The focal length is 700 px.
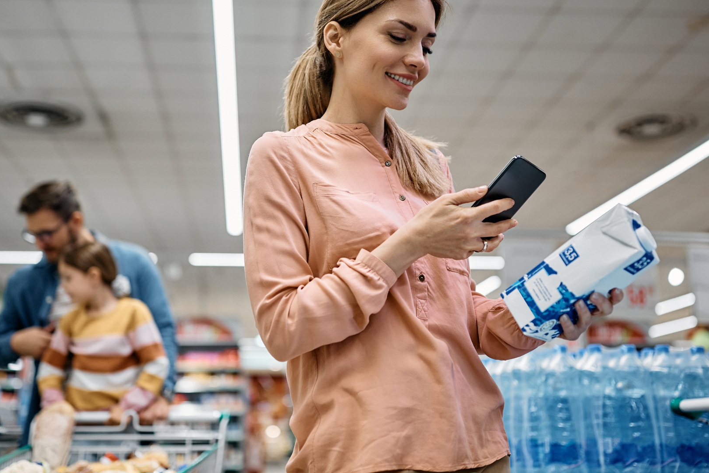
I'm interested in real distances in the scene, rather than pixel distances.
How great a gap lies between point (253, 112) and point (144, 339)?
17.5 ft

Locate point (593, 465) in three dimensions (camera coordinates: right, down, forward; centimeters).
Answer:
(69, 66, 212)

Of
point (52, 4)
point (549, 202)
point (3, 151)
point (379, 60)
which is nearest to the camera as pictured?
point (379, 60)

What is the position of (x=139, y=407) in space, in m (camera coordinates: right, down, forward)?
(-0.74, 0.58, 2.38)

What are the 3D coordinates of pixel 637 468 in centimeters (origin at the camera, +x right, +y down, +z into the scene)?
(81, 66, 209)

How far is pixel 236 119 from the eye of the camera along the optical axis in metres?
7.51

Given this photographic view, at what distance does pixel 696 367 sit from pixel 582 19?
434 cm

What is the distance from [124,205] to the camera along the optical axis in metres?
10.9

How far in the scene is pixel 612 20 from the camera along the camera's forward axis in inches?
234

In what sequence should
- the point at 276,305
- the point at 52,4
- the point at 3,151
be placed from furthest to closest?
1. the point at 3,151
2. the point at 52,4
3. the point at 276,305

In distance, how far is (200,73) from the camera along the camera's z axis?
263 inches

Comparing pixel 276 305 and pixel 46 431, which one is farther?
pixel 46 431

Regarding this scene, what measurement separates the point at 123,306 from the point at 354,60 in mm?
1675

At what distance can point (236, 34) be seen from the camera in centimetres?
600

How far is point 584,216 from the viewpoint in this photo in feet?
37.3

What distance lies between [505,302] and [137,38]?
554cm

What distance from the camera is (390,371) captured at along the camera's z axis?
116cm

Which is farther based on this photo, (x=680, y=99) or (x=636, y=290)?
(x=680, y=99)

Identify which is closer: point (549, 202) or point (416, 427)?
point (416, 427)

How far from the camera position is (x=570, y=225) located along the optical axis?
11668 mm

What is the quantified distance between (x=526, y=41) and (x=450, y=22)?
0.82 meters

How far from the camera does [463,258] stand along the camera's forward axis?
4.06ft

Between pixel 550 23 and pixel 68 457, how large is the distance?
521 cm
